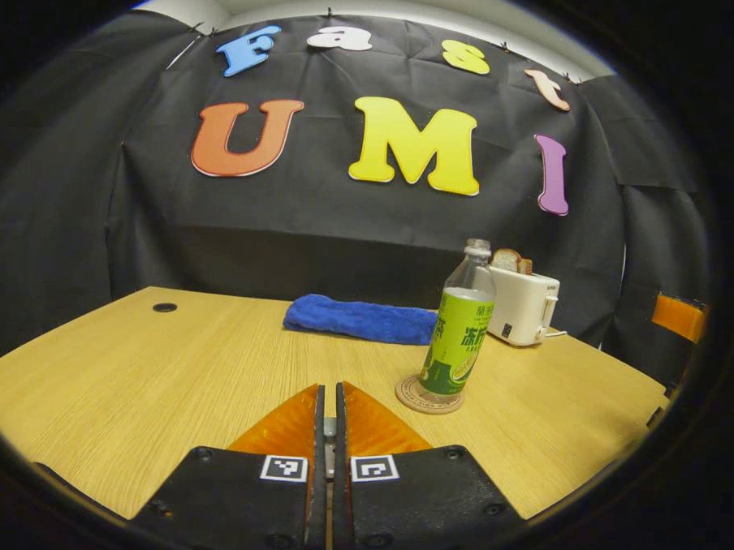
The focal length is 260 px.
the round coaster seen at [428, 400] vs the folded blue towel seen at [360, 319] closest ... The round coaster.
the wooden table seen at [134, 374] z-depth ... 7 inches.
pixel [449, 128] vs the white toaster seen at [523, 305] farther ... Pixel [449, 128].
